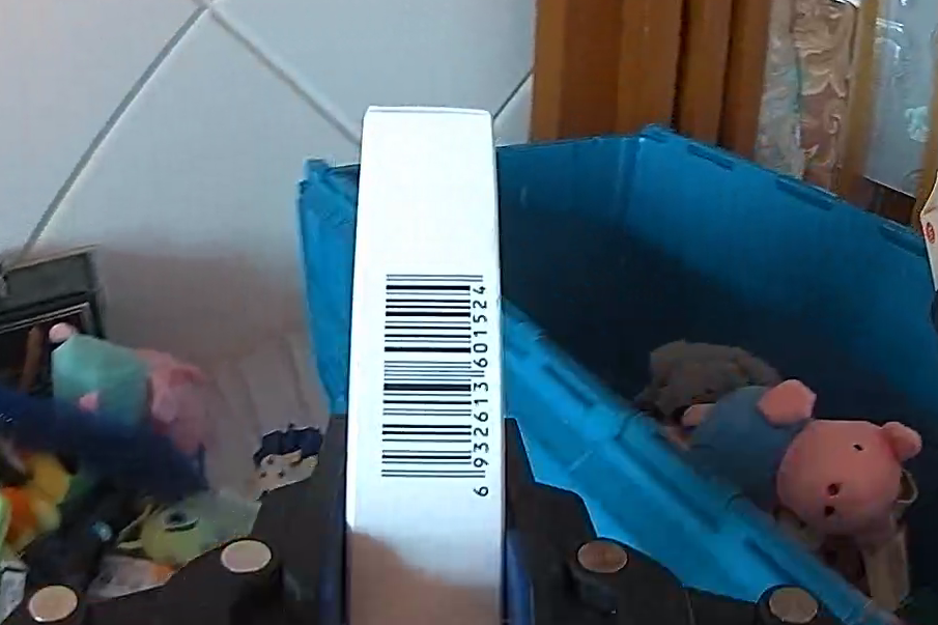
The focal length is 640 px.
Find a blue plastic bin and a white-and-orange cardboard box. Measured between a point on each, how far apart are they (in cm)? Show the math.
Blue plastic bin: pixel (652, 238), depth ≈ 67.6 cm
White-and-orange cardboard box: pixel (427, 444), depth ≈ 9.1 cm
Difference in the image plane ≈ 26.9 cm
Depth difference = 67.6 - 9.1 = 58.5 cm
Distance = √(difference in the image plane² + depth difference²) = √(26.9² + 58.5²) = 64.4 cm
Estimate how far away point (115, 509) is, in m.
0.47
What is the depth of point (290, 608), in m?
0.07
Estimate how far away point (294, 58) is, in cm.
72.5
